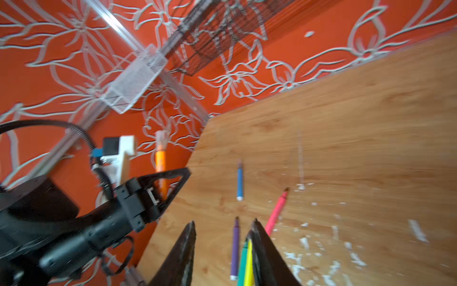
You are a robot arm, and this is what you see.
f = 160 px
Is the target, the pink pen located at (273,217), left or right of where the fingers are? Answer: right
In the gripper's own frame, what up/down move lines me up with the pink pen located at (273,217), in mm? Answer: down 227 millimeters
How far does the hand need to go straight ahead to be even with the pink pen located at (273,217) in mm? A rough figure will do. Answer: 186 millimeters
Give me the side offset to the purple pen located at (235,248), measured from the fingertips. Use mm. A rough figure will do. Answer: right 33 millimeters
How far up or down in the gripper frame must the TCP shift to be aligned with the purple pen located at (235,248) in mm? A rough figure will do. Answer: down 304 millimeters
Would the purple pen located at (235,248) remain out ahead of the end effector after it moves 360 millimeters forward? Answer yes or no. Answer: no
